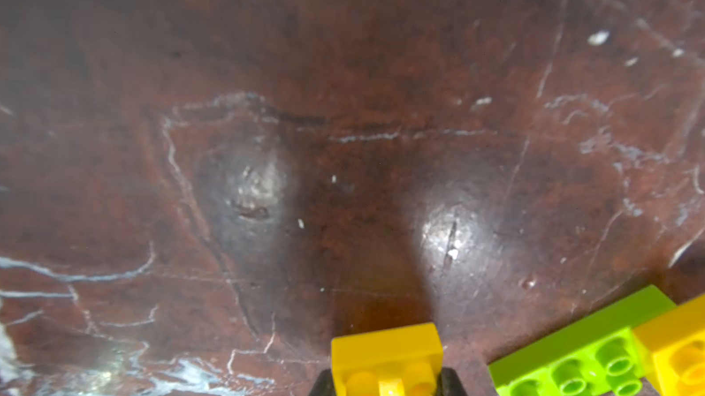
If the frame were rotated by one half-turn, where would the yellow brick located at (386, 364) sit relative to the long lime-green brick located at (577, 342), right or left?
right
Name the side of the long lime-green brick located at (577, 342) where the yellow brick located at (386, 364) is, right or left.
left
